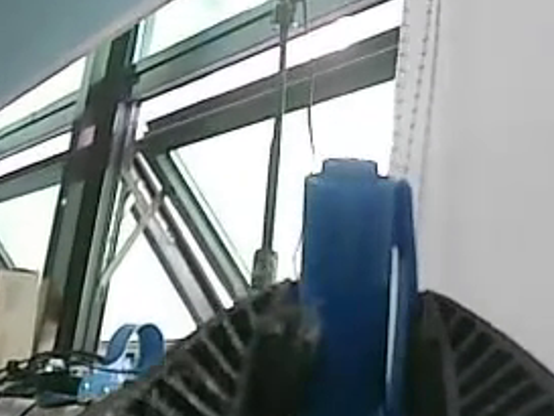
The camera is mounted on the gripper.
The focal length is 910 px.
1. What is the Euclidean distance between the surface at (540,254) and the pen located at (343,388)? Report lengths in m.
0.519 meters
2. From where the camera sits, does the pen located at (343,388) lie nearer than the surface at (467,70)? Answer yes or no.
yes
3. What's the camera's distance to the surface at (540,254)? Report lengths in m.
0.616 meters
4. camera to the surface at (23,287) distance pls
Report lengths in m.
1.637 meters
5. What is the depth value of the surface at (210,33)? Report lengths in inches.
57.3 inches
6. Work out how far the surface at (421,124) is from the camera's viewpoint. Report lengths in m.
0.746 meters
